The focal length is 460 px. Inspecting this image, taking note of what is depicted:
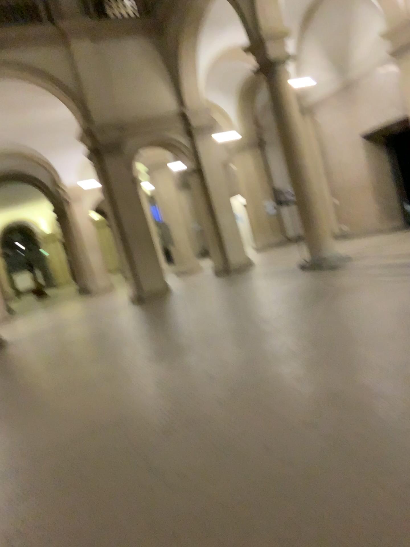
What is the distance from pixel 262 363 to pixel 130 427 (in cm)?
124

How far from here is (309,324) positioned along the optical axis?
459 cm

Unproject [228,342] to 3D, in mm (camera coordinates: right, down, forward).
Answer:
(259, 783, 4801)

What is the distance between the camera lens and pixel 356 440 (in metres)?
2.40

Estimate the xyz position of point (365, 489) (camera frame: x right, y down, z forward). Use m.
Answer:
(0.71, 0.98, 2.01)

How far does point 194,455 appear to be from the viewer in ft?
8.89

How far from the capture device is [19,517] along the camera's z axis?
2570 millimetres

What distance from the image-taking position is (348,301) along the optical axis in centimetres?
498

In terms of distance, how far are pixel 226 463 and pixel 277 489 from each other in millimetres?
406

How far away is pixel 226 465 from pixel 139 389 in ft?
5.73

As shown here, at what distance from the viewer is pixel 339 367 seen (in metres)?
3.38

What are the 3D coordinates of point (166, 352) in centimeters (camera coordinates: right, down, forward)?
(-41, 93, 497)

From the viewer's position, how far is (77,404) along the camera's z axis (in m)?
4.15

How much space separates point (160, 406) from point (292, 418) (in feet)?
3.94

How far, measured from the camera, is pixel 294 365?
3.67 meters

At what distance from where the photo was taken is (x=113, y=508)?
2.40 metres

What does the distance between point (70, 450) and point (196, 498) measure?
134 centimetres
